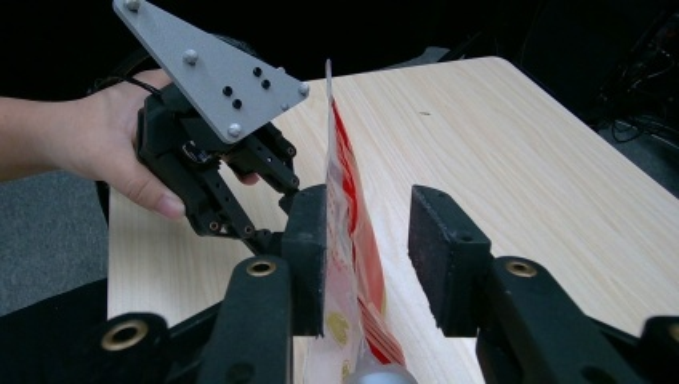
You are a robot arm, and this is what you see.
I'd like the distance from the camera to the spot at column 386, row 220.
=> Approximately 13.7 inches
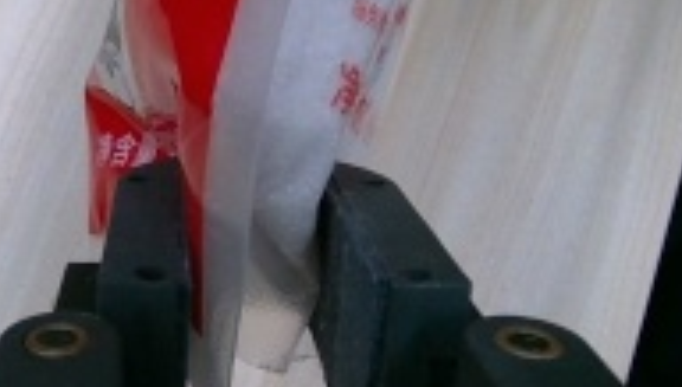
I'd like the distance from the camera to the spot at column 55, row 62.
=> Approximately 10.6 inches
